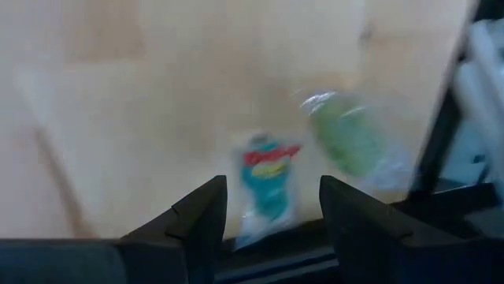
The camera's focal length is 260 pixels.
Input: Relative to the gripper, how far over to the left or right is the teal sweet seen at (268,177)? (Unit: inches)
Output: 0.1 inches left.
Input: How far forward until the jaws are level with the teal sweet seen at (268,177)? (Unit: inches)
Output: Around 1.2 inches.
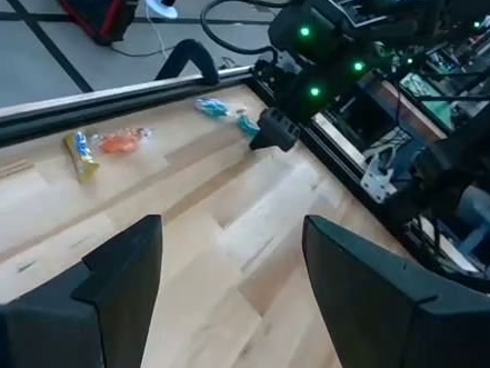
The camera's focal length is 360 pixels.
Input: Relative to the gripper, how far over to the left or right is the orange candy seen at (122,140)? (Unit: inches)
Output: 4.0 inches left.
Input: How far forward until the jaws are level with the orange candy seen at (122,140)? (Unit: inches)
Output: Around 11.3 inches.
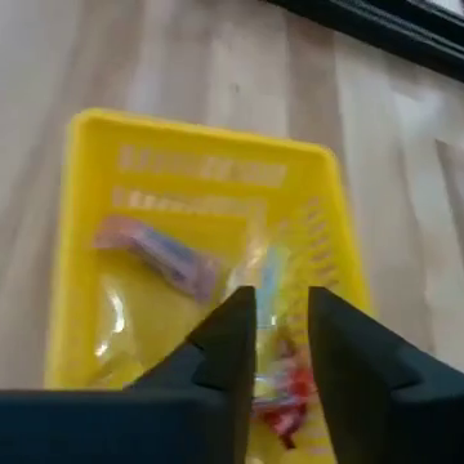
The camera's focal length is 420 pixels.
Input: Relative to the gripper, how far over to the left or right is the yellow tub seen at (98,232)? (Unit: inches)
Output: 2.9 inches left.
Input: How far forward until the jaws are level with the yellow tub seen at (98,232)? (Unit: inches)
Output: Around 2.7 inches.
